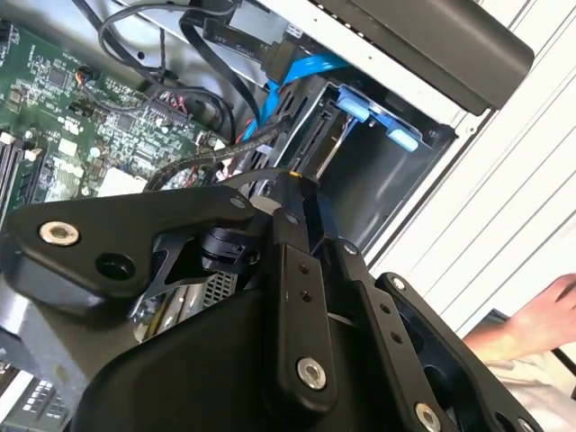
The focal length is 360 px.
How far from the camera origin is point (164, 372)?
0.06m

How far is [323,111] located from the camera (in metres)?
0.18

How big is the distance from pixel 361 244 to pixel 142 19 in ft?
0.80

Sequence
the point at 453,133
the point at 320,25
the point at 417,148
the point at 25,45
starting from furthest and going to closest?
the point at 25,45
the point at 417,148
the point at 453,133
the point at 320,25

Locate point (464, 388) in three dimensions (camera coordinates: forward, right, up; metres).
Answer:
(0.088, 0.045, -0.044)

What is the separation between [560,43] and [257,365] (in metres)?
0.38

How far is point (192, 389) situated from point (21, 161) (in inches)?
12.49

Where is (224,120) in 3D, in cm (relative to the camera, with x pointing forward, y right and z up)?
(31.2, -5.5, 8.2)

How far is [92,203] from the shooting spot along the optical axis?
81 mm

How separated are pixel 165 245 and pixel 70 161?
28.3 centimetres

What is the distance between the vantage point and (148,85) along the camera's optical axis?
0.30m

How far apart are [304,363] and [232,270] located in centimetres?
4.9

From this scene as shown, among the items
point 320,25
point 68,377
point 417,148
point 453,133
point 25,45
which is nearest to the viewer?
point 68,377

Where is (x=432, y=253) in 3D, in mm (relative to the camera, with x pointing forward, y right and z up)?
(400, 164, -44)

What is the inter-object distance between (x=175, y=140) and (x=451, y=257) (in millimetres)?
320

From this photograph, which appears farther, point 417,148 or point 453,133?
point 417,148

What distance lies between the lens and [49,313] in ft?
0.21

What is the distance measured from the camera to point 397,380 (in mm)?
72

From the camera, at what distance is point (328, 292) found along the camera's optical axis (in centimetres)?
11.4

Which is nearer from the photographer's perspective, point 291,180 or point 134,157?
point 291,180

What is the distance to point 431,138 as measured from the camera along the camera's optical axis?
0.604 ft

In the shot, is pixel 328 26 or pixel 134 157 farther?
pixel 134 157

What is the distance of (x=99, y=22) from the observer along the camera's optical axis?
0.27 m
